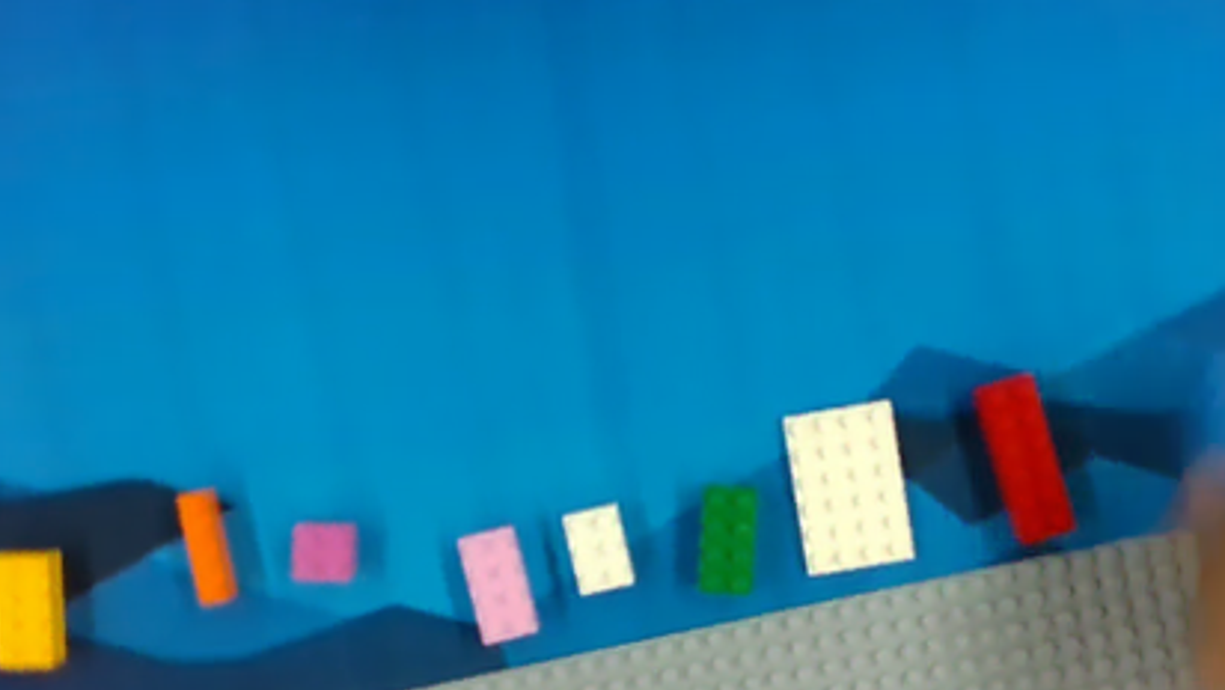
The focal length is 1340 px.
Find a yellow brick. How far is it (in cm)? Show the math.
Position in the image: (28, 572)
Endpoints: (25, 550), (32, 672)
Span in the image = √((32 − 25)² + (672 − 550)²) = 122 px
Physical span ≈ 3.6 cm
Depth = focal length × physical span / span in the image = 1340 × 3.6 / 122 = 39.5 cm
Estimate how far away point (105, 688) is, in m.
0.404
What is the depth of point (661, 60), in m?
0.392
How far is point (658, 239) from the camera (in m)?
0.396
